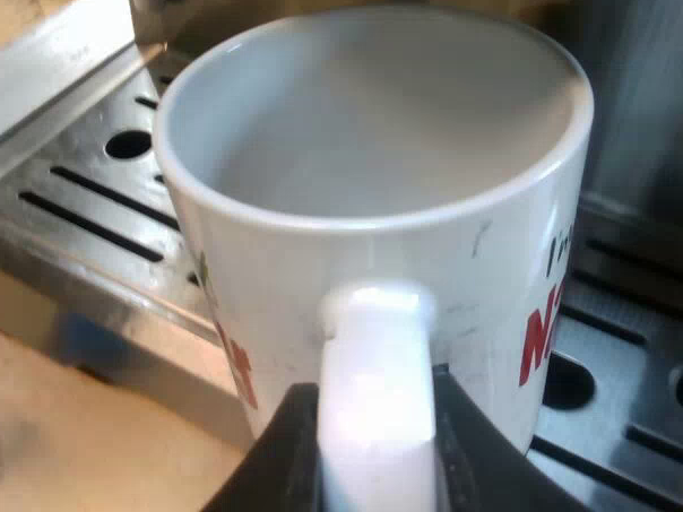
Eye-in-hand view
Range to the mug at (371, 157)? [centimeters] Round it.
About 17 centimeters.
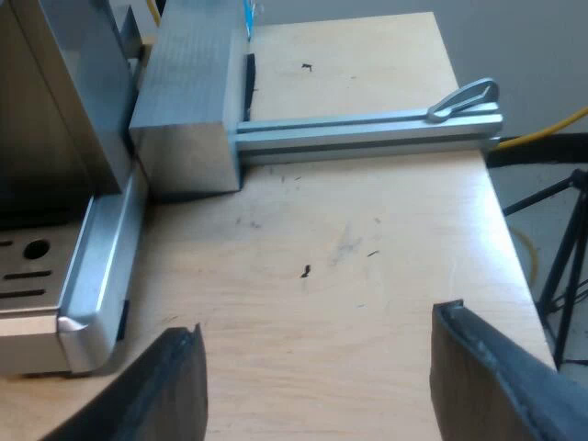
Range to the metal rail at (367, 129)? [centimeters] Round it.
About 51 centimeters.
